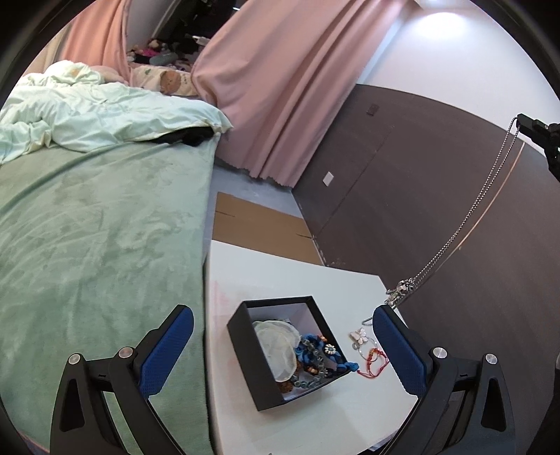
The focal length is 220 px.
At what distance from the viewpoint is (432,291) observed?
66.8cm

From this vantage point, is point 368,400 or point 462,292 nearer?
point 368,400

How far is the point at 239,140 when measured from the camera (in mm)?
1472

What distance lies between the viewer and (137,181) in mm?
363

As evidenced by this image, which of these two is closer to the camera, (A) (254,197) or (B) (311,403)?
(B) (311,403)

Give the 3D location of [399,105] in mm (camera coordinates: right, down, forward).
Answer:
(711, -831, 955)

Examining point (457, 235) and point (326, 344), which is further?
point (457, 235)

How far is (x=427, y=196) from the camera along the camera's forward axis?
770 millimetres

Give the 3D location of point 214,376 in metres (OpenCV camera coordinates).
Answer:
(-0.072, 0.142, 0.192)

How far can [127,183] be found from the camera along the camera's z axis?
340mm

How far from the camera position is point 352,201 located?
3.973 feet

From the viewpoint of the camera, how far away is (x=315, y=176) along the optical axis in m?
1.641

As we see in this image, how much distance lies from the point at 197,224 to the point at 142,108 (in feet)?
2.175

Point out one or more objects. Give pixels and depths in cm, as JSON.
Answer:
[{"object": "black box", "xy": [245, 336], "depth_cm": 20.7}]

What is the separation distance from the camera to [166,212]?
34.6 cm

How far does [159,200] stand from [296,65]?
1437 mm

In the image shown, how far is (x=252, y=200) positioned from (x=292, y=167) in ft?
1.586

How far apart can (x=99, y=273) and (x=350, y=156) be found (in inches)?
56.70
